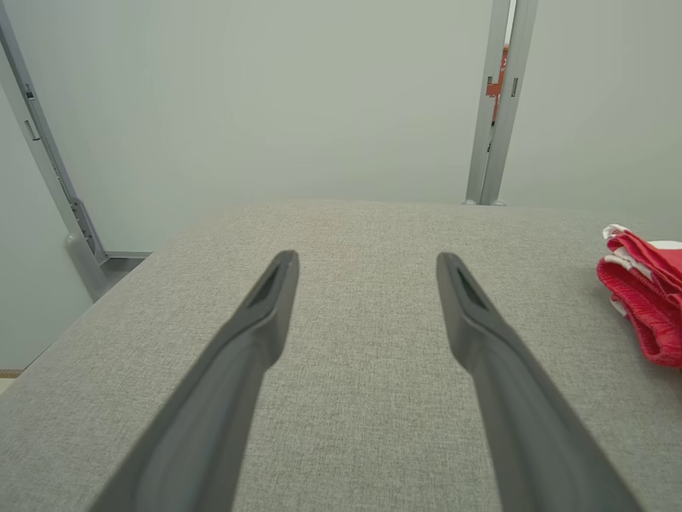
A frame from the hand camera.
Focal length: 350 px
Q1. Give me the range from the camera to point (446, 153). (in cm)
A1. I'd say 73.3 centimeters.

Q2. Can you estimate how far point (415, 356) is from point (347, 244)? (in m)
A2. 0.162 meters or so.

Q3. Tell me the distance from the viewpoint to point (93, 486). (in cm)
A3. Its depth is about 19.4 centimeters.

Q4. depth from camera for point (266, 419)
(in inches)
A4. That's 8.5 inches.

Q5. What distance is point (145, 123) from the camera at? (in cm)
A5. Maybe 76.7 centimeters.

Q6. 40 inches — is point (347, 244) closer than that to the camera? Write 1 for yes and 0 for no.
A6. 1

